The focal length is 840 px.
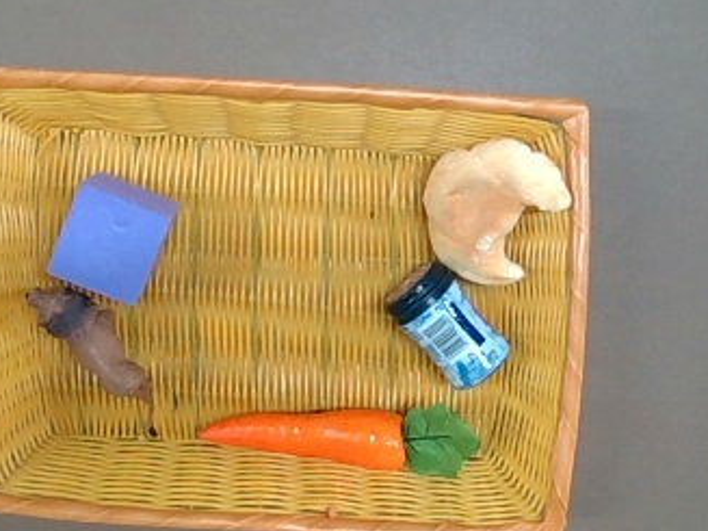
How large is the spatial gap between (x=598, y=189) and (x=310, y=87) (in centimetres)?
21.7

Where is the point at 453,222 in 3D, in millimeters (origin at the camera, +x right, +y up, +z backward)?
(63, 28, -540)

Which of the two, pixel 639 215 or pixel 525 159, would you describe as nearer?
pixel 525 159

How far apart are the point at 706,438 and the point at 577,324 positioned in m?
0.162

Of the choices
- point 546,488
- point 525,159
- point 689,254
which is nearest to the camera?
point 525,159

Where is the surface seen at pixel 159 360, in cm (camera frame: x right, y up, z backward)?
(-13.7, -6.7, -58.4)

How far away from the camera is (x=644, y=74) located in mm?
579

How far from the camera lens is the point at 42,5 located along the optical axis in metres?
0.556

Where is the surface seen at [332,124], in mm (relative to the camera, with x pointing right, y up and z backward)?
(-14, 90, -539)

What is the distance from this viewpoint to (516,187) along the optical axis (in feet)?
1.708

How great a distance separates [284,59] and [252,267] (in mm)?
143

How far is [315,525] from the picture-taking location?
542mm

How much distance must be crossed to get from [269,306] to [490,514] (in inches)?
8.05

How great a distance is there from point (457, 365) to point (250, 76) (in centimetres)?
23.8

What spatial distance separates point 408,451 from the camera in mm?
569

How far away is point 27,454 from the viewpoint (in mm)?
561

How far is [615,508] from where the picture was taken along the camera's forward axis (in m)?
0.613

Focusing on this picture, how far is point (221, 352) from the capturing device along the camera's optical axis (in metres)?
0.586

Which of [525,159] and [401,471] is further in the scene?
[401,471]

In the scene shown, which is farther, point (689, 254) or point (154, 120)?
point (689, 254)

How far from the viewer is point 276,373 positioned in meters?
0.590

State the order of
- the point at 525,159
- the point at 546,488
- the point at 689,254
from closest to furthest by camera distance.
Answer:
1. the point at 525,159
2. the point at 546,488
3. the point at 689,254

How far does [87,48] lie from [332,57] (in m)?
0.166
